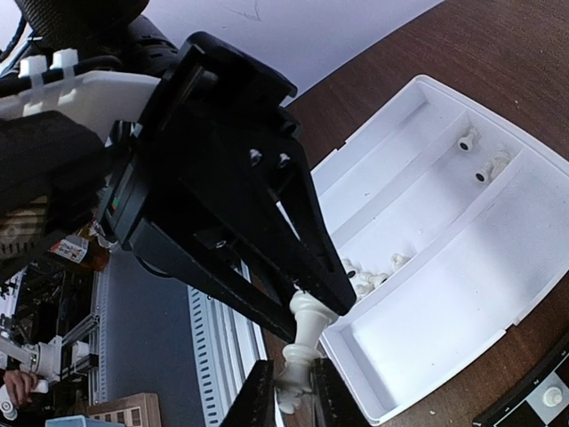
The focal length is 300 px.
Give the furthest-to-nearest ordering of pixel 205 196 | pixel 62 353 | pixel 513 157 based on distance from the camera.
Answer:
pixel 62 353 > pixel 513 157 > pixel 205 196

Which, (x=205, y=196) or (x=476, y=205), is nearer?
(x=205, y=196)

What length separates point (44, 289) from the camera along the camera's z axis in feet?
9.23

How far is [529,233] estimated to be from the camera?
217 millimetres

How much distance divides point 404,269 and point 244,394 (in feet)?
0.73

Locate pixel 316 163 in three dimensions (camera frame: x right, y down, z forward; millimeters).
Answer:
(38, -68, 424)

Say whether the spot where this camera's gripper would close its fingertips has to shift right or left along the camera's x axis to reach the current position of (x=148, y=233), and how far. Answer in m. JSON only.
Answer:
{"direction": "left", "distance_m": 0.055}

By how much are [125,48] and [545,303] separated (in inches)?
13.86

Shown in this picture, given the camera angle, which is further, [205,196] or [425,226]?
[425,226]

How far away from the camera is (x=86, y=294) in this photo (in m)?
2.51

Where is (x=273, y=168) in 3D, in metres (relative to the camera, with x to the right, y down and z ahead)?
(-0.006, -0.018, 0.125)

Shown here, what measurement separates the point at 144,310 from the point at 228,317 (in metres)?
0.24

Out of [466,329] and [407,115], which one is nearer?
[466,329]

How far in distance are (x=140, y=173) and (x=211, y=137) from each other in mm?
35

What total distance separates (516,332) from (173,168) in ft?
0.92

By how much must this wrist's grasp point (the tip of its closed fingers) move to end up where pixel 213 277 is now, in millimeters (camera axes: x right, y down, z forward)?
(-29, -30, 15)

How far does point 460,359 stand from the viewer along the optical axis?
0.693 ft

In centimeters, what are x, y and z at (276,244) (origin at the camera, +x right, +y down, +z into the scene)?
(-0.4, 1.1, 9.6)

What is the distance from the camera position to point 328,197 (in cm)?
37.9

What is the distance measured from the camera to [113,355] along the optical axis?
526mm

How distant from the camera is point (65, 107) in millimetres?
67

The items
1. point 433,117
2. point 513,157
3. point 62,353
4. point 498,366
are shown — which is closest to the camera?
point 498,366

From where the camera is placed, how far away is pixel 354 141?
0.35 metres

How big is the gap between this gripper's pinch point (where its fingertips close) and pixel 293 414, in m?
0.25

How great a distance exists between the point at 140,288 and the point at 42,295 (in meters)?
3.75

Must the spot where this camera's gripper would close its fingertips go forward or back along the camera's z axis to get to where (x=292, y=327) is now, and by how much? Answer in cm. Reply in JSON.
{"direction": "forward", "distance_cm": 1.9}

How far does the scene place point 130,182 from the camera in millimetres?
106
